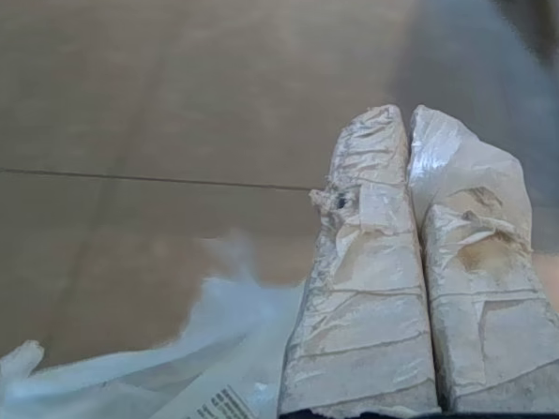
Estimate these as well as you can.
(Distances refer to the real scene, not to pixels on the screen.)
Between pixel [42, 15] and pixel [69, 52], the distance is 5.6in.
The estimated depth of pixel [139, 208] from the camera is 37.2in.
Comparing pixel [37, 132] and pixel [42, 15], the more distant object is pixel [42, 15].
The real-world distance between pixel [35, 224] and pixel [87, 127] is approximately 7.7in.
Of pixel [271, 246] and pixel [87, 127], the one nearer the lens is pixel [271, 246].
The distance separating pixel [37, 132] and pixel [271, 246] is roughly 18.3in.
The range from the camera to pixel [69, 52] is 46.0in.
Seen from the camera, pixel [35, 224] lies at a depth of 37.3in.
